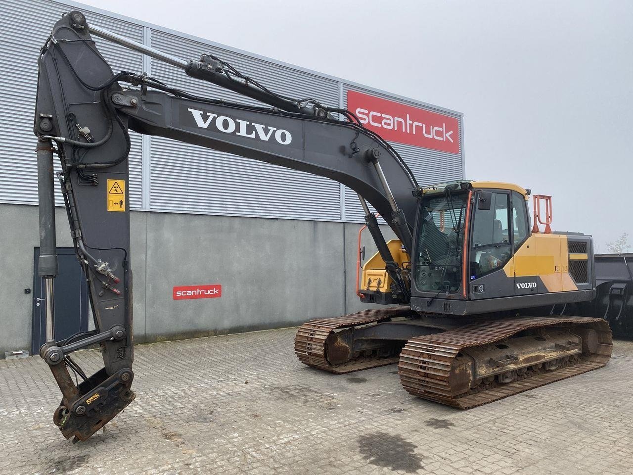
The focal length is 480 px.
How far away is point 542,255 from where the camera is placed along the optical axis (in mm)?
7188

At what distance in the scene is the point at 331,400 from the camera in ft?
19.9

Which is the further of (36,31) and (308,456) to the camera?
(36,31)

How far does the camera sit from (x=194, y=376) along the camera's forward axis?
24.5 feet

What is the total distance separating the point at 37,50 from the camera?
982 cm

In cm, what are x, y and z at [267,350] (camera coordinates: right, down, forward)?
(-98, 227, 964)

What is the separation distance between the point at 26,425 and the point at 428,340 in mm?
4779

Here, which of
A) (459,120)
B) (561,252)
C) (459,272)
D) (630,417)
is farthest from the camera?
(459,120)

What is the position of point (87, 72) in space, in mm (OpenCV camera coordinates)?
(-2317, -1665, 4836)

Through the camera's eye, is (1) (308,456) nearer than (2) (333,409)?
Yes

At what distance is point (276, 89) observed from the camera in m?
12.8

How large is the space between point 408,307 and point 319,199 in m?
5.75

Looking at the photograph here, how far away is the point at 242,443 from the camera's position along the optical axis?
465 cm

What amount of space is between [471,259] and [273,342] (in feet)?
18.2

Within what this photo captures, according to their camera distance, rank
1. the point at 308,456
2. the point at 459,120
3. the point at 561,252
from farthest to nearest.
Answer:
the point at 459,120
the point at 561,252
the point at 308,456

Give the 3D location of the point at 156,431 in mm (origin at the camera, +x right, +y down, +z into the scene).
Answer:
(-1673, 2029, 4992)

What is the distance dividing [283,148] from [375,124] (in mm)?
9137

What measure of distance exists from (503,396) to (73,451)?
4.89m

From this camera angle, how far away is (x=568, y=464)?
4.09 meters

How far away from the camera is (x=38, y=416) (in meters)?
5.59

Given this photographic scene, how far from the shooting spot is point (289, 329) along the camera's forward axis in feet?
40.5

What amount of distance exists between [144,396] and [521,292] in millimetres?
5426

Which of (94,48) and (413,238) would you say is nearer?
(94,48)
